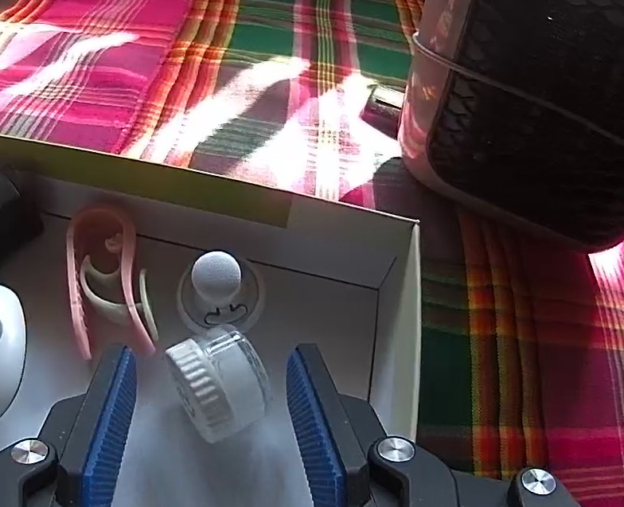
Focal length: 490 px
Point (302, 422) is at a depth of 105 millimetres.
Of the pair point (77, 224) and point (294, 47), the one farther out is point (294, 47).
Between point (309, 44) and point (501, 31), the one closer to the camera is point (501, 31).
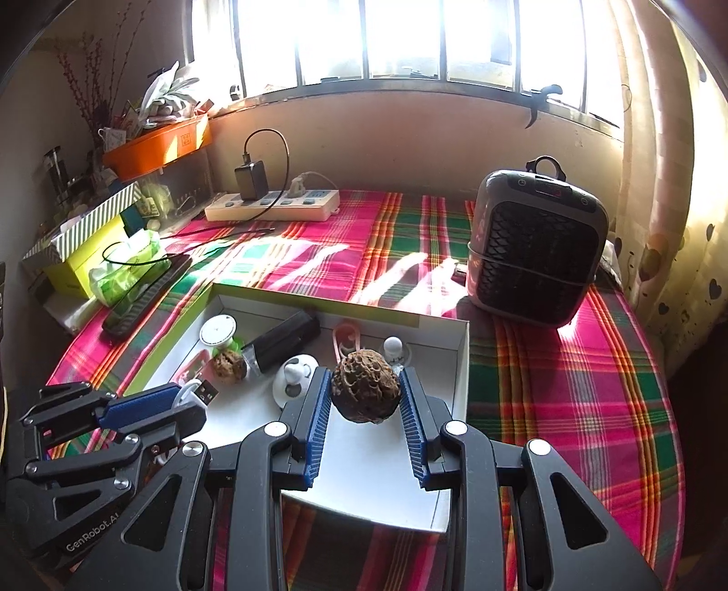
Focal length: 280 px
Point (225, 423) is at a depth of 178 millimetres.
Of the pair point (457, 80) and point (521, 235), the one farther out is point (457, 80).
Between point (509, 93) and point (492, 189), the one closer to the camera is point (492, 189).
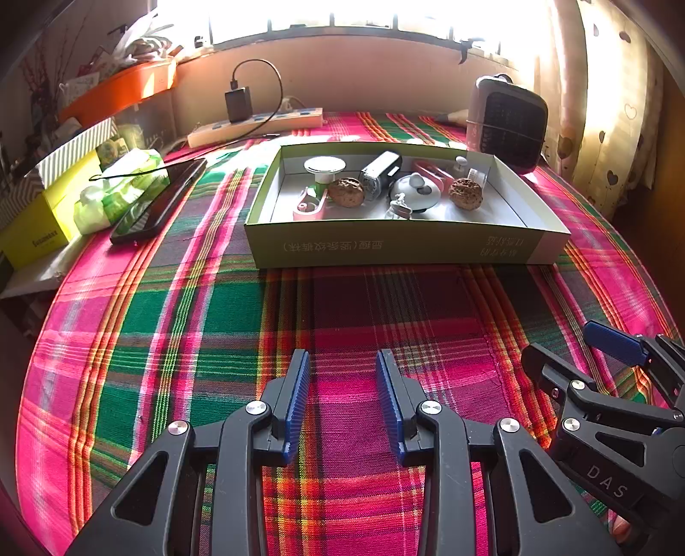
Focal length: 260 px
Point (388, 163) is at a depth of 216 millimetres.
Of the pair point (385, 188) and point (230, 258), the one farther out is point (385, 188).
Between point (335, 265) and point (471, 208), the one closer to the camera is point (335, 265).
